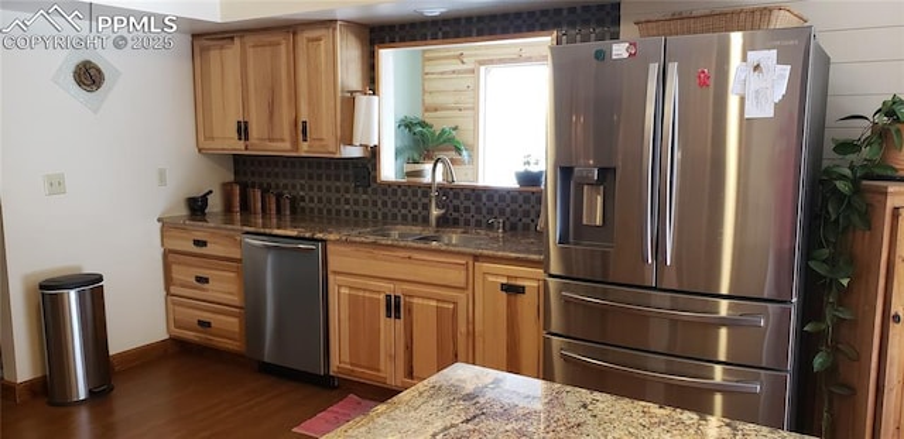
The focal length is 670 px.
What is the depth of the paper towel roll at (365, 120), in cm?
364.5
